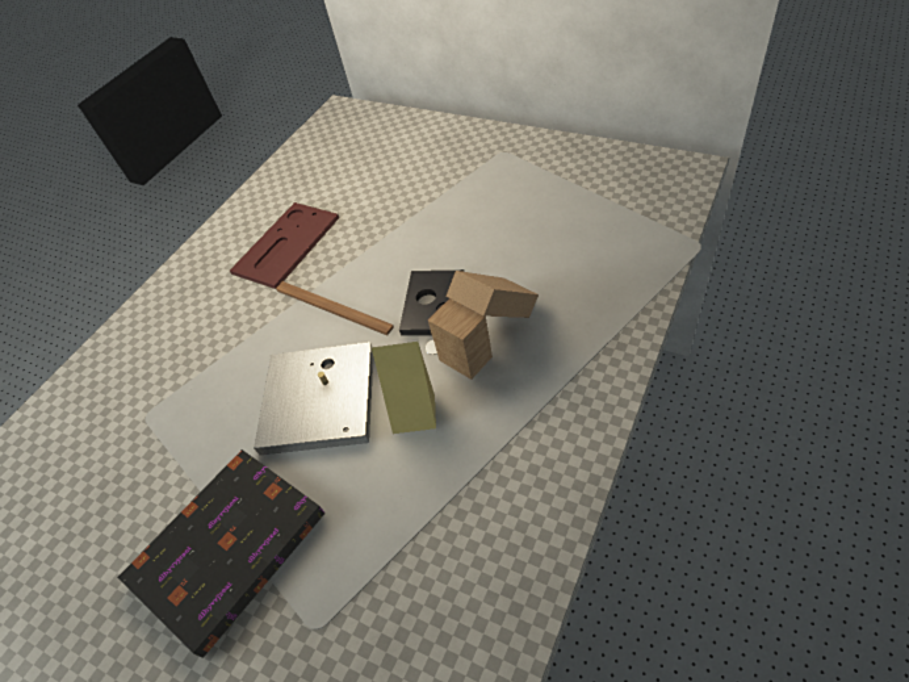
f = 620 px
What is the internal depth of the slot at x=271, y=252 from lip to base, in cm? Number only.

0.6

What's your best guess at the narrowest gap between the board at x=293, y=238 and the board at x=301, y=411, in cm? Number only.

14.2

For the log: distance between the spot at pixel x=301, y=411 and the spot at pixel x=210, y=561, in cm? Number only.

19.3

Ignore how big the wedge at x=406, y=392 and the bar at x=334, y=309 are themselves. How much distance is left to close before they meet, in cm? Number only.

10.6

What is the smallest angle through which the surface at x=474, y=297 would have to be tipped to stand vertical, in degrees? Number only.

46

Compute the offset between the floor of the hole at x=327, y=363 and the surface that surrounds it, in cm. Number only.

1.1

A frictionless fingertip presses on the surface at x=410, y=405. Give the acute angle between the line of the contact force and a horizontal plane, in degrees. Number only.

24

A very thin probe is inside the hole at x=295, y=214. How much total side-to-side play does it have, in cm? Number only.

2.7

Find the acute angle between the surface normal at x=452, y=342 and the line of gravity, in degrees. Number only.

89

